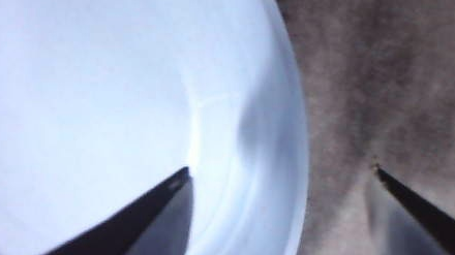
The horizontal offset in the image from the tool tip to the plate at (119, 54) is 53 millimetres to the left.
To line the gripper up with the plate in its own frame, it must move 28 millimetres up.
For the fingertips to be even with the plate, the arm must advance 42 millimetres.
